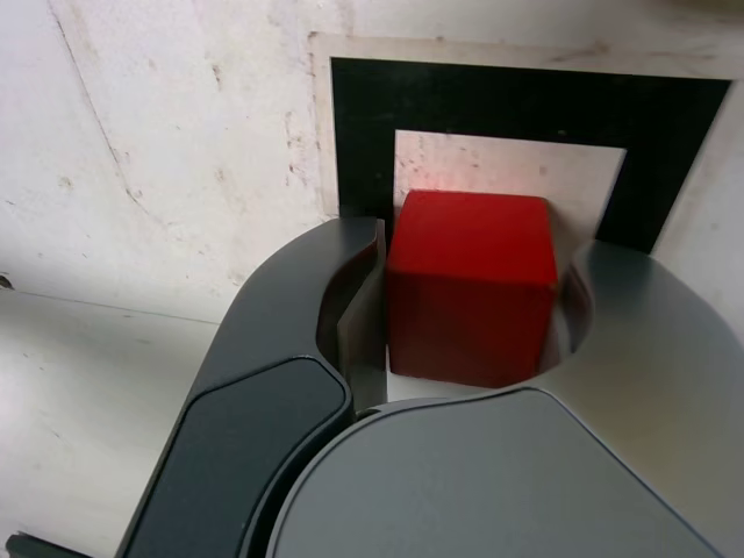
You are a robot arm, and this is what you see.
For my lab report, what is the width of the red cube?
3.9 centimeters
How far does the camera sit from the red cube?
11.0 centimeters
